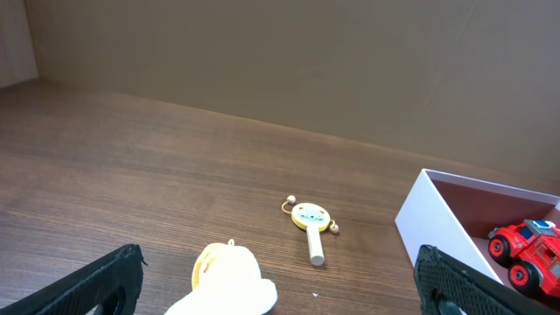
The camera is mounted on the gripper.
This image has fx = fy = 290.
On which side should I place a label so it stays clear of the red toy fire truck, right or left?
left

From the camera's perspective, should a hand pushing the wheel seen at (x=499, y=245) sideways away from the gripper start on its right or left side?
left

Answer true or false: in the wrist camera view, the gripper is to the right of the wheel.
false

